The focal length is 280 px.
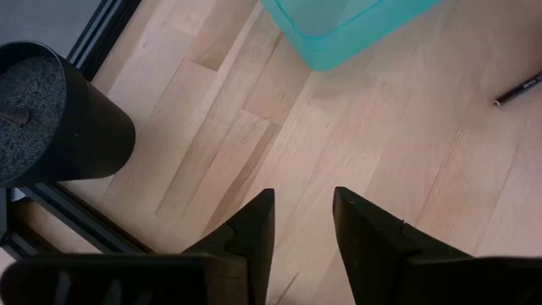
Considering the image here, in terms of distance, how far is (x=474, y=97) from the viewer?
0.238 m

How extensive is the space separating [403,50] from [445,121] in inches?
3.07

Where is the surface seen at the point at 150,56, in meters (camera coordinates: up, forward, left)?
(0.115, 0.318, 0.144)

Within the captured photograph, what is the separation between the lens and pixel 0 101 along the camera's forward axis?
9.20 inches

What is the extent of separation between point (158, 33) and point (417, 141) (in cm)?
30.5

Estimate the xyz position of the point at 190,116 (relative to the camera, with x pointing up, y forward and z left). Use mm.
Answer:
(41, 291, 87)

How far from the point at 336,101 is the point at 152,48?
224 millimetres

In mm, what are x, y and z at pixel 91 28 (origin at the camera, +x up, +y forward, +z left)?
(151, 324, 217)

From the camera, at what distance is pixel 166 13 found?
12.88 inches

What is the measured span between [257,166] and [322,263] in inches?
4.09

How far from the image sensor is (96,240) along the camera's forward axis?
0.889 ft

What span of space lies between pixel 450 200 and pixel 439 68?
0.393ft

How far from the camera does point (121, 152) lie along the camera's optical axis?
0.277 meters

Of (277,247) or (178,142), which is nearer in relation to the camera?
(277,247)

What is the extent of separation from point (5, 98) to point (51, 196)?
4.27 inches

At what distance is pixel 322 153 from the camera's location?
25.5cm

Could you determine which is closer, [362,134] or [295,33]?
[295,33]

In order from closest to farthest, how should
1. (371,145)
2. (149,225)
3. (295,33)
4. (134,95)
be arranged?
(295,33), (371,145), (149,225), (134,95)

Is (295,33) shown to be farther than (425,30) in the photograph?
No

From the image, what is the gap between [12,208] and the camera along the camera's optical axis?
0.982 feet

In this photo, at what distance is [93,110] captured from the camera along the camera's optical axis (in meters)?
0.229

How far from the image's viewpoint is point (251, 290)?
65mm

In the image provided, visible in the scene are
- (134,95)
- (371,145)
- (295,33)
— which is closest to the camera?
(295,33)
